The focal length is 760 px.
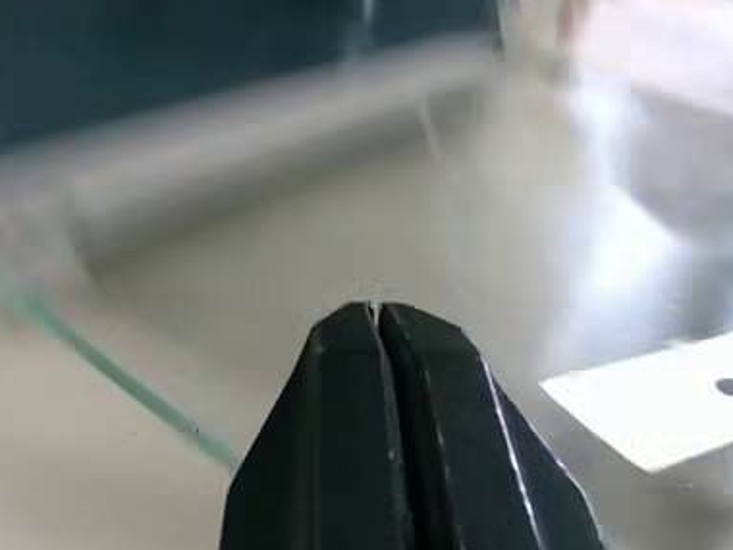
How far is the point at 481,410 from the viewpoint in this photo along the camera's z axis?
2.80 inches

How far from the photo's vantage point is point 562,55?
412 mm

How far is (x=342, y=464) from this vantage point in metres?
0.062

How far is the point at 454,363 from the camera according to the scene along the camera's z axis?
76mm

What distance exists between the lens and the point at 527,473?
67mm

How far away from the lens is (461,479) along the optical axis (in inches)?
2.48

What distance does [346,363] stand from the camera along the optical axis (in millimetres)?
74

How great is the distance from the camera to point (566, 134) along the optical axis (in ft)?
1.114

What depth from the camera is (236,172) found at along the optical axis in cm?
23.4
